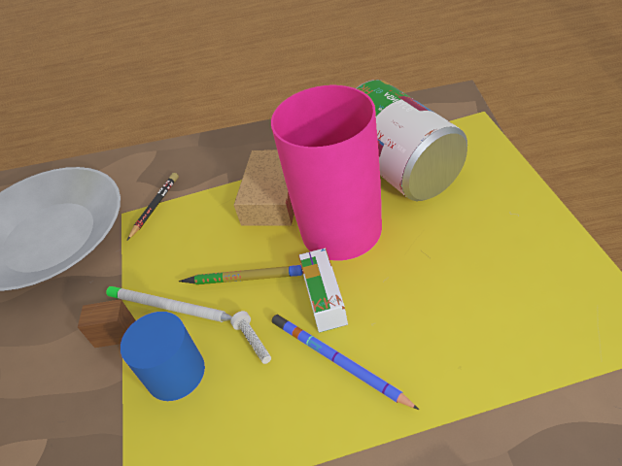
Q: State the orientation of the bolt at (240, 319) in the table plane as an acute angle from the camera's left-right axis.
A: 58°.
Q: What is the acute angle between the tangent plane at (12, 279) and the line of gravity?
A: 59°.
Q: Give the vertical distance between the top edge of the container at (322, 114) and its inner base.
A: 5 inches.
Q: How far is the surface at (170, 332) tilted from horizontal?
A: 0°.
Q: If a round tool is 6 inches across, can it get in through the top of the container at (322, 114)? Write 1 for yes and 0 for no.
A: 0
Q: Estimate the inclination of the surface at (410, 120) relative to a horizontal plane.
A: 8°.
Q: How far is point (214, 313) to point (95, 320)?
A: 4 inches.
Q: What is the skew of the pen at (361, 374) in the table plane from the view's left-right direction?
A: 39°.
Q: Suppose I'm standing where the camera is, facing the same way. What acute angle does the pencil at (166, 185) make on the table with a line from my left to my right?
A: 70°.
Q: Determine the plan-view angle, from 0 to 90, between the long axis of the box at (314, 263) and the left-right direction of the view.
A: 78°.
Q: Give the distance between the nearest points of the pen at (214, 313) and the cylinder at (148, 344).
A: 1 inch.
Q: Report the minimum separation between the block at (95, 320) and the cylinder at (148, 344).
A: 1 inch.
